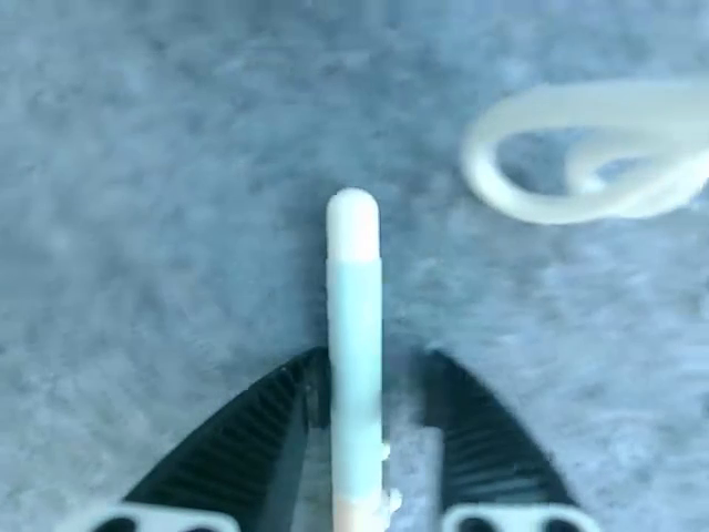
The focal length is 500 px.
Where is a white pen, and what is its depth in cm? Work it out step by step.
Location: (352, 211)
Opposite edges: (330, 361), (381, 359)
Apparent span = √((381 − 330)² + (361 − 359)²) = 51 px
True span ≈ 1.1 cm
Distance = focal length × true span ÷ apparent span = 500 × 1.1 ÷ 51 = 10.8 cm
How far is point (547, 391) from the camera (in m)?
0.121
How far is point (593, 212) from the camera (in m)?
0.103
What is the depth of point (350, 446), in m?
0.111
